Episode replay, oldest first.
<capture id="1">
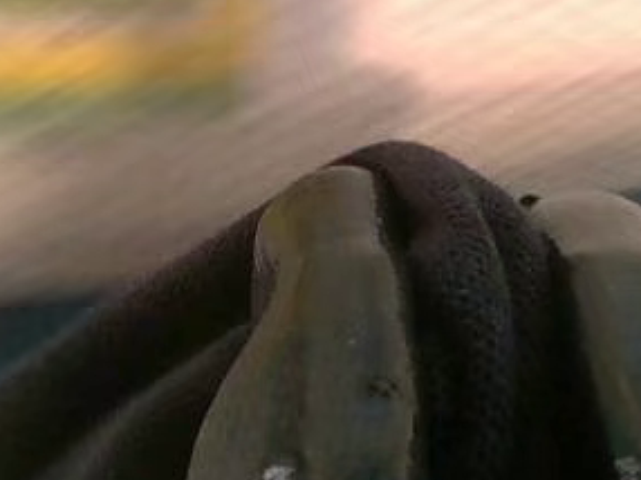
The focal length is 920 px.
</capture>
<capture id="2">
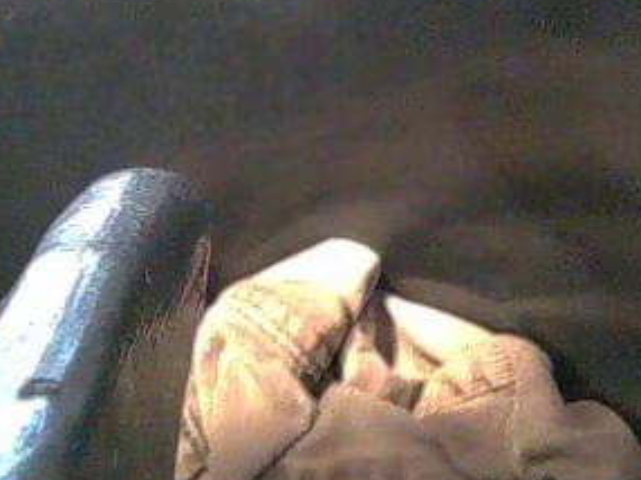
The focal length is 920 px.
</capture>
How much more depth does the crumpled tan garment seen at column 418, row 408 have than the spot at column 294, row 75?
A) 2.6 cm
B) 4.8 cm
B
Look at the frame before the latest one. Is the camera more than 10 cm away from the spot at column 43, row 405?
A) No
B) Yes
B
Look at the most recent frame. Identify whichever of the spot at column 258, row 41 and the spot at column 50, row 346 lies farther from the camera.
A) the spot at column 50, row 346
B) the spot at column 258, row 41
B
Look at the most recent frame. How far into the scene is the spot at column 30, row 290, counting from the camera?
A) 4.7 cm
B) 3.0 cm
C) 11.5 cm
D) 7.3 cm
D
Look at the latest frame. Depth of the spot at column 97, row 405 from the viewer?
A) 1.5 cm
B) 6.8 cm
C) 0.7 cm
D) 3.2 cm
B
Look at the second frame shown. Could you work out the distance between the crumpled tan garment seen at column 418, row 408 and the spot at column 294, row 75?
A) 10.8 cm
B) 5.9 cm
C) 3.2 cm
A
